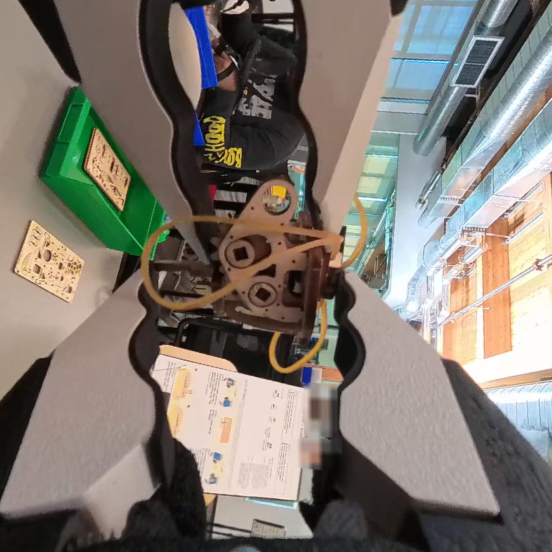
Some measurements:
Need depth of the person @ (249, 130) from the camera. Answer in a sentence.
That's 1.17 meters.
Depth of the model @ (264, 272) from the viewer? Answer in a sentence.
The model @ (264, 272) sits about 0.12 meters away.
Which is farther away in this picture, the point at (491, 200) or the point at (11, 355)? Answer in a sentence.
The point at (491, 200) is the more distant one.
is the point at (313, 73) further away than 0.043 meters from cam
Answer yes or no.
Yes.
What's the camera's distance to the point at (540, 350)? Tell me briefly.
2.95 meters or so.
